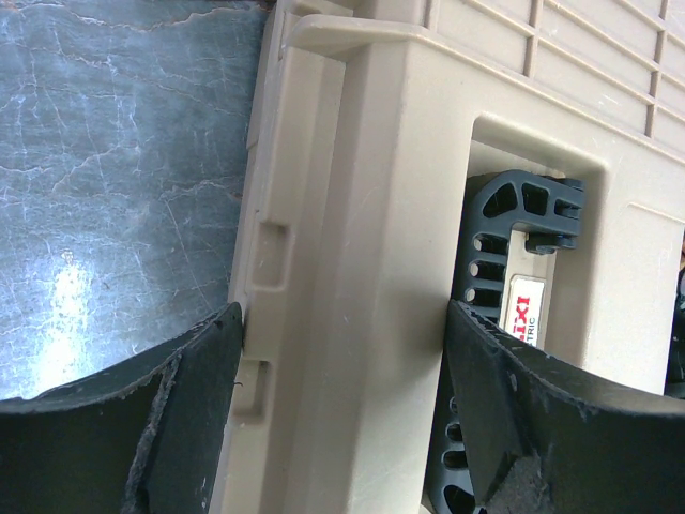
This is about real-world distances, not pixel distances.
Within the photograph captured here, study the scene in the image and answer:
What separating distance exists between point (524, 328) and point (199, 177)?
24.4cm

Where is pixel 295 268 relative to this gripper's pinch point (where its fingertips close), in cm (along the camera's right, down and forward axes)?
(-1.7, -1.6, 0.2)

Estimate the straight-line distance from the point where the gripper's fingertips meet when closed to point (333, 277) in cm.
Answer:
1.4

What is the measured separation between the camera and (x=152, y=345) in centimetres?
30.1

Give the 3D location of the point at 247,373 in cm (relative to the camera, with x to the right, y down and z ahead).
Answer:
(-3.6, 4.1, 15.0)

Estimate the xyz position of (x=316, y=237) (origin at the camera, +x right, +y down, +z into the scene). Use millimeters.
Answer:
(-12, -8, 153)

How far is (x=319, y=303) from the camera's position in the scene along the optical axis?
0.489 feet

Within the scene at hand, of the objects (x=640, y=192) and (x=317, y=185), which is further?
(x=640, y=192)

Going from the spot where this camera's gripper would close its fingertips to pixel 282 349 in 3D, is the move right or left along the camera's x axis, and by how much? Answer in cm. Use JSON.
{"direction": "left", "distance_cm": 2.2}

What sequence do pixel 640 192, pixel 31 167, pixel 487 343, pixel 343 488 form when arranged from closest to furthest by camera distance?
pixel 487 343
pixel 343 488
pixel 640 192
pixel 31 167

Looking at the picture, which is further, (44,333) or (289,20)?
(44,333)

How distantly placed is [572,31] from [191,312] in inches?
11.30

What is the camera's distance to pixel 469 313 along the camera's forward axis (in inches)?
5.07

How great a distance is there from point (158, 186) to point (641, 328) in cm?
30.8

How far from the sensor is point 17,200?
0.858ft

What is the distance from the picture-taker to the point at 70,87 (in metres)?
0.272

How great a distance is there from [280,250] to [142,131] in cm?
20.4

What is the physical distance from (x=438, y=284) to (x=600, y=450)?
0.092 metres

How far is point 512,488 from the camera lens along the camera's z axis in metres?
0.087

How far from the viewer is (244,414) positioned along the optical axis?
0.150 m

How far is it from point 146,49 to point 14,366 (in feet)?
0.749

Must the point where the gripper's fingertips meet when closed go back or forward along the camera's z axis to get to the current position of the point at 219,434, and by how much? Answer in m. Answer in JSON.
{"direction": "back", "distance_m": 0.031}

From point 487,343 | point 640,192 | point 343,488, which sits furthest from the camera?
point 640,192

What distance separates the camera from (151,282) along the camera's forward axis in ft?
0.980

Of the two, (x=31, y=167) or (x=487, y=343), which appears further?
(x=31, y=167)

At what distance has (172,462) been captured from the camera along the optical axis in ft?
0.287

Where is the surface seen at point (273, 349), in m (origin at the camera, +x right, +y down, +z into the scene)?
(-0.027, 0.033, 0.149)
